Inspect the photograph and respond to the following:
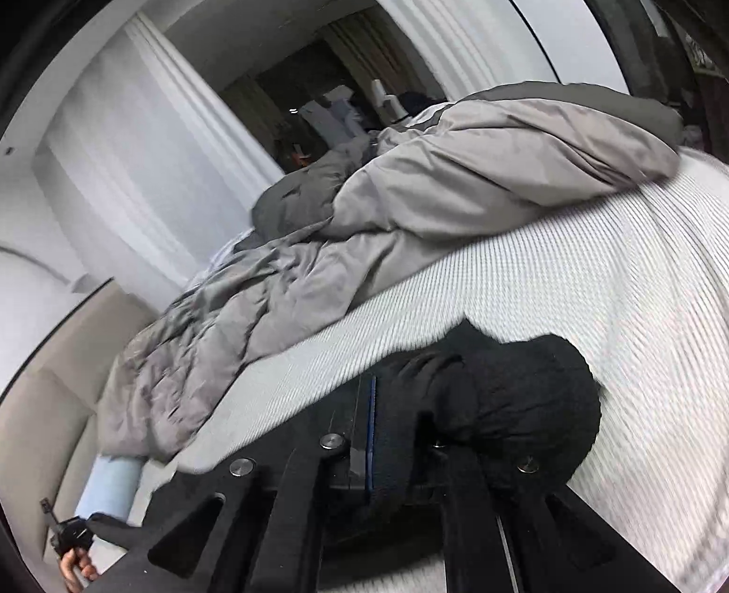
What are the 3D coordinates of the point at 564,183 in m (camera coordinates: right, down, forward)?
(0.271, -0.159, 0.304)

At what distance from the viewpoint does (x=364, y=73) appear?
3.095 meters

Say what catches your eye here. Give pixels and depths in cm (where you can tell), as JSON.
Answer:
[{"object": "mattress", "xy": [603, 280], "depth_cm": 23.6}, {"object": "pants", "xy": [523, 403]}]

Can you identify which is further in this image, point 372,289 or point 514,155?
point 372,289

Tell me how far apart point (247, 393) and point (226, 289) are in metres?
0.298

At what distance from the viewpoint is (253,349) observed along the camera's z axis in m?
0.679

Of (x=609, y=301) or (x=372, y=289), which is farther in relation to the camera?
(x=372, y=289)

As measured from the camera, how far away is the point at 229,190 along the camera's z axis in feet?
5.728

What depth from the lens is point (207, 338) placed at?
2.349 ft

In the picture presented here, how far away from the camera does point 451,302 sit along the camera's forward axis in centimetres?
39.1

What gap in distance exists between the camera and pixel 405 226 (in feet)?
1.557

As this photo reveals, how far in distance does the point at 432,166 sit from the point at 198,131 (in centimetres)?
183.7

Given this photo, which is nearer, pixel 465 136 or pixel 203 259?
pixel 465 136

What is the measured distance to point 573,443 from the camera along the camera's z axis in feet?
0.262

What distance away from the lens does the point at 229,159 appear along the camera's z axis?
63.65 inches

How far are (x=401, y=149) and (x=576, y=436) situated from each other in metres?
0.476

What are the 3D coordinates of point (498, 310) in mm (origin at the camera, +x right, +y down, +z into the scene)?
(160, 16, 320)

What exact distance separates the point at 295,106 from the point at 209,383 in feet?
12.107
